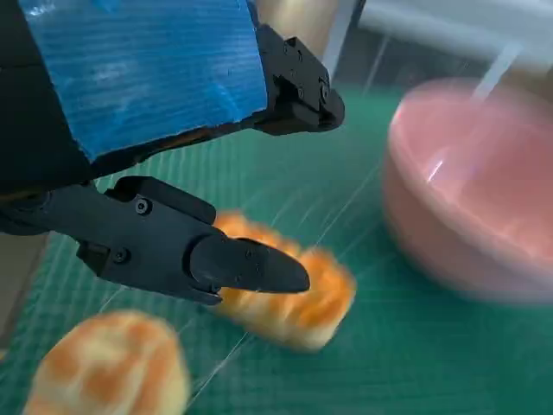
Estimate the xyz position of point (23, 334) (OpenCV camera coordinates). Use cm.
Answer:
(-15.2, 7.5, 20.3)

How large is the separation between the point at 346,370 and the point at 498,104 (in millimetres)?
258

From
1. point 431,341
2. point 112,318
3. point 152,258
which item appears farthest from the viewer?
point 431,341

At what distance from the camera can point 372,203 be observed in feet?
1.08

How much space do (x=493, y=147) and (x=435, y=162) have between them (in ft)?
0.17

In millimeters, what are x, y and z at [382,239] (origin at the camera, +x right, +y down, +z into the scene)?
(95, 27, 300)

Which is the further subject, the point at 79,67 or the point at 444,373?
the point at 444,373

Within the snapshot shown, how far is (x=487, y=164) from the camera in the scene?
317mm

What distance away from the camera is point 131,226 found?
8.1 centimetres

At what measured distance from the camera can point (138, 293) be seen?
0.23 meters

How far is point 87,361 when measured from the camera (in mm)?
155

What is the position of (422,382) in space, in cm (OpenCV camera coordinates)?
(9.9, 11.7, 22.7)

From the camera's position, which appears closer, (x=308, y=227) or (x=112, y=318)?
(x=112, y=318)

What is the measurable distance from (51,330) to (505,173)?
383 millimetres

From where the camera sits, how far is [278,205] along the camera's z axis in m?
0.31

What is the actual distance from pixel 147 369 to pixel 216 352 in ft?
0.20

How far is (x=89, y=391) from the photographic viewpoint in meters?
0.15

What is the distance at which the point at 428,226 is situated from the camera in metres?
0.22

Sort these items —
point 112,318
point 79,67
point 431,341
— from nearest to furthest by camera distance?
point 79,67 < point 112,318 < point 431,341

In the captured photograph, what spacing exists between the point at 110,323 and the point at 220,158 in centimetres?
19.3

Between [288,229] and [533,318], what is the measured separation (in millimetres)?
213

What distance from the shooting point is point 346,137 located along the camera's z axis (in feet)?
1.27
